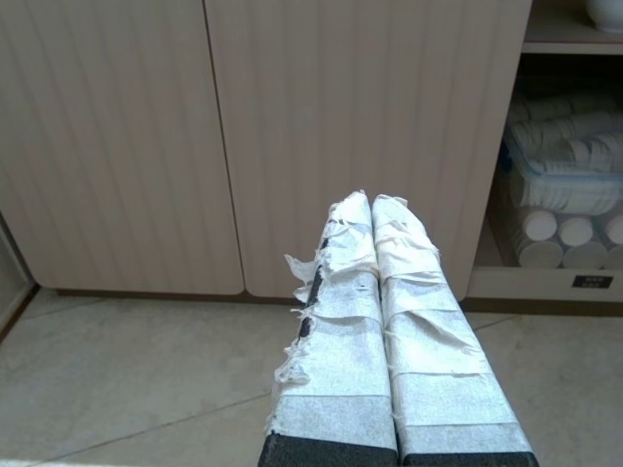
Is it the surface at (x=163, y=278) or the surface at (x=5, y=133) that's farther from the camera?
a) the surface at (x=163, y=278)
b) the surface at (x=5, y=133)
a
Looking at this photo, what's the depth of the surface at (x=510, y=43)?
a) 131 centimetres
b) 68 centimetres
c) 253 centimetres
b
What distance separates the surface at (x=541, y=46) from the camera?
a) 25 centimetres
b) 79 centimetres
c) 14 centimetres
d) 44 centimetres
b
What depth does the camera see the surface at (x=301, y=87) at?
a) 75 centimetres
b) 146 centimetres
a
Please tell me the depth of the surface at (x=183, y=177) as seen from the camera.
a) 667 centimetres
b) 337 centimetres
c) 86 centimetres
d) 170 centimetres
c
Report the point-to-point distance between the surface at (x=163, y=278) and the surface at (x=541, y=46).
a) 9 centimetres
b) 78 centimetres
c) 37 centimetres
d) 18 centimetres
b
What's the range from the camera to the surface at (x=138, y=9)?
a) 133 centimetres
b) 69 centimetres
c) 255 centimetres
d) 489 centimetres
b
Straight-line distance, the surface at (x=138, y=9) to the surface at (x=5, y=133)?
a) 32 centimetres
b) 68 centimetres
a
